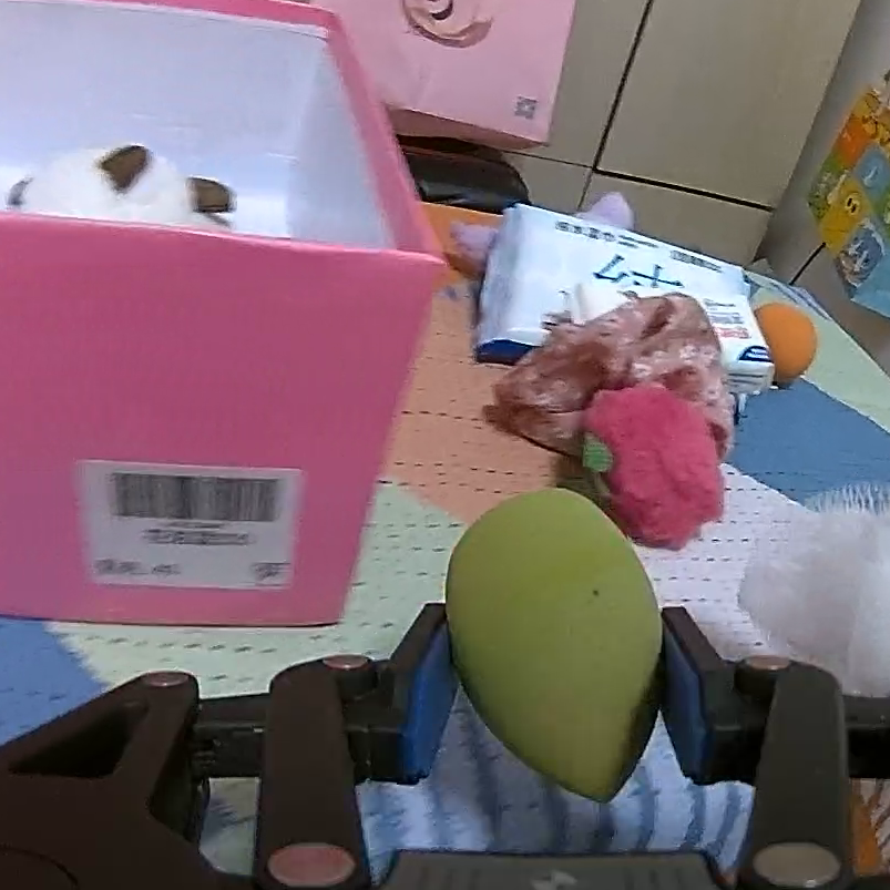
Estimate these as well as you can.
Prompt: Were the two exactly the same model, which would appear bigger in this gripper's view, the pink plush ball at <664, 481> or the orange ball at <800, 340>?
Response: the pink plush ball

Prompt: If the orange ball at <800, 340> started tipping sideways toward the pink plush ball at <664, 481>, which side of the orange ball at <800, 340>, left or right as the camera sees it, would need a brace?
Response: left

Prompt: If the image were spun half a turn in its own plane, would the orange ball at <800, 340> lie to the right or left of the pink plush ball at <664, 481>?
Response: left

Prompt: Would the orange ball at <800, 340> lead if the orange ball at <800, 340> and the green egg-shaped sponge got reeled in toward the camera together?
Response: no

